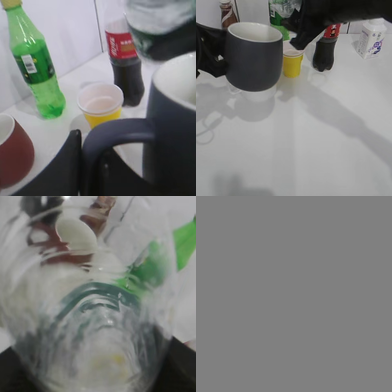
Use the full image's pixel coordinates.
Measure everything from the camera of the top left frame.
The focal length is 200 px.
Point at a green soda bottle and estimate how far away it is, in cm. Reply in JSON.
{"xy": [37, 69], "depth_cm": 34.4}
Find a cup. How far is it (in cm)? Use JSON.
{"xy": [183, 122], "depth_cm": 7.1}
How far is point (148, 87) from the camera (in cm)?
43.4
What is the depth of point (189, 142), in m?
0.070
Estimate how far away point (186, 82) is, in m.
0.112
